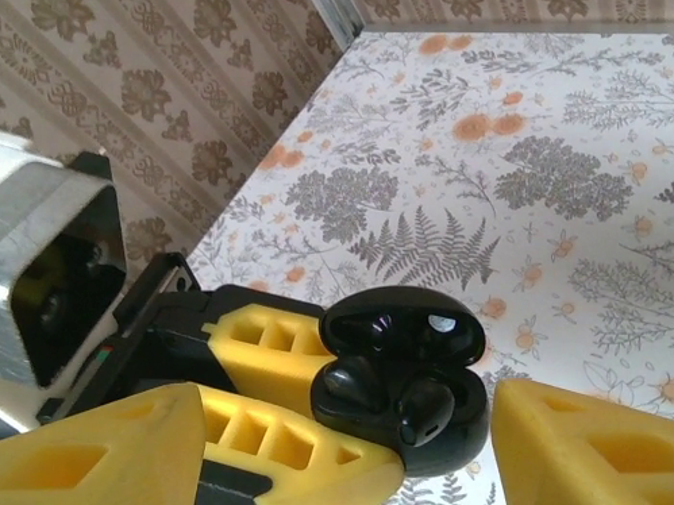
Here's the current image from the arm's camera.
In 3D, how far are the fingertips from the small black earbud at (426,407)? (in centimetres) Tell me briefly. About 3.9 cm.
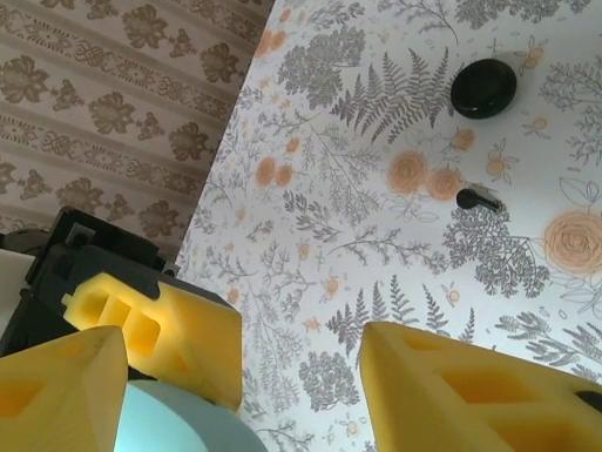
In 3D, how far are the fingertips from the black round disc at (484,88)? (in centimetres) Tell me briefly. About 33.5 cm.
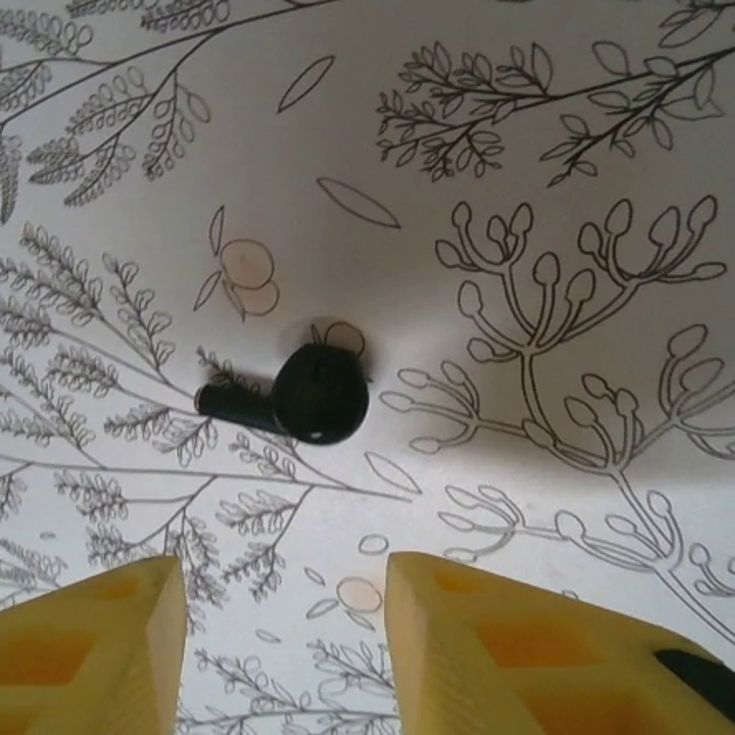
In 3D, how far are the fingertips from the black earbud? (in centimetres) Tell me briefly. About 2.7 cm.
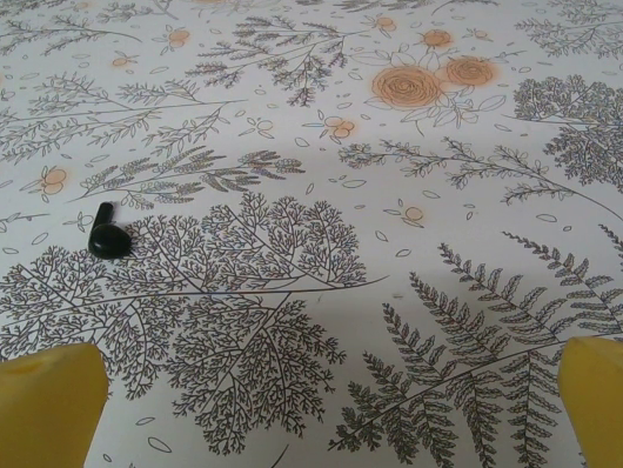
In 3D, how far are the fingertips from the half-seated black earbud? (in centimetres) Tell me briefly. About 13.5 cm.
